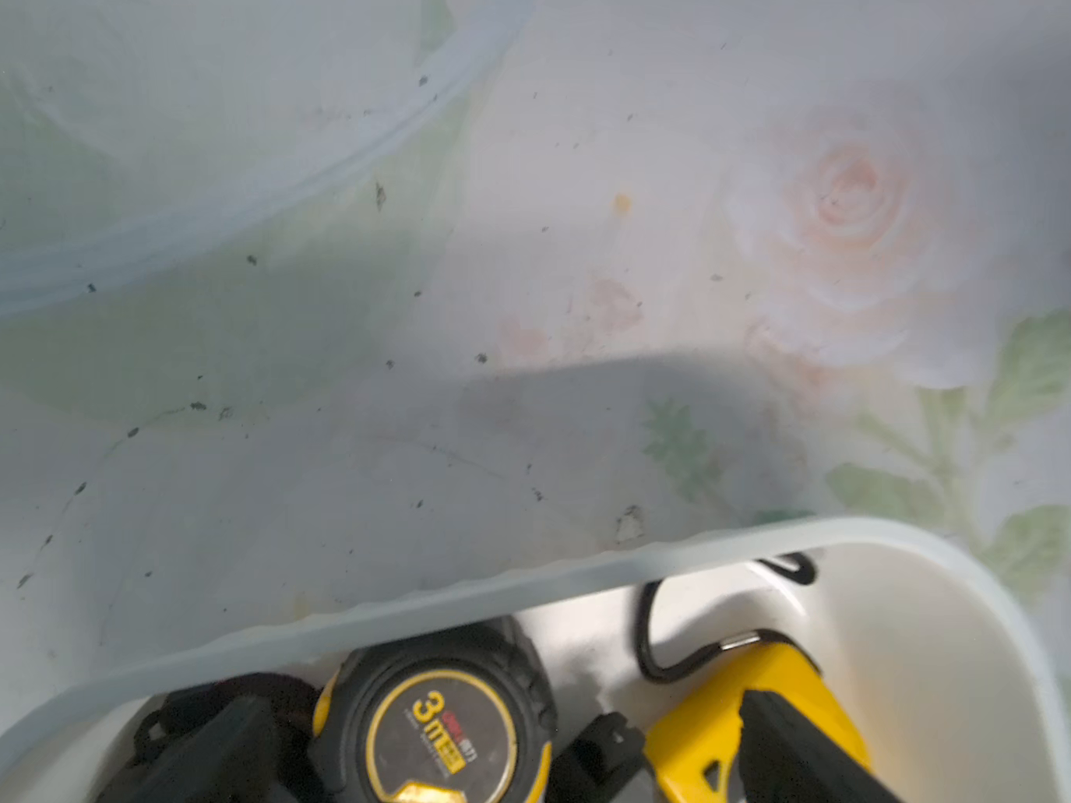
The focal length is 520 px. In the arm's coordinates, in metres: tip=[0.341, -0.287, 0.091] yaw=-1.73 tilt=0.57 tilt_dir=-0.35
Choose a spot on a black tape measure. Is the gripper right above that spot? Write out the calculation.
Black tape measure: pixel (435, 721)
Going straight down, the gripper lands at: (484, 629)
Error right in the image ≈ -0.013 m
Error up in the image ≈ -0.020 m
Image right, in the arm's axes = (cos(yaw), sin(yaw)) = (cos(-1.73), sin(-1.73)) = (-0.159, -0.987)
Image up, in the arm's axes = (-sin(yaw), cos(yaw)) = (0.987, -0.159)
Move = error right * image right + error up * image up = -0.013 * (-0.159, -0.987) + (-0.020) * (0.987, -0.159) = (-0.018, 0.016) m
Goal = tip + move = (0.341, -0.287) + (-0.018, 0.016) = (0.323, -0.271) m
Distance to move = sqrt((-0.018)^2 + 0.016^2) = 0.024 m
Lined up (within 0.02 m)? 0.024 >= 0.02, so no
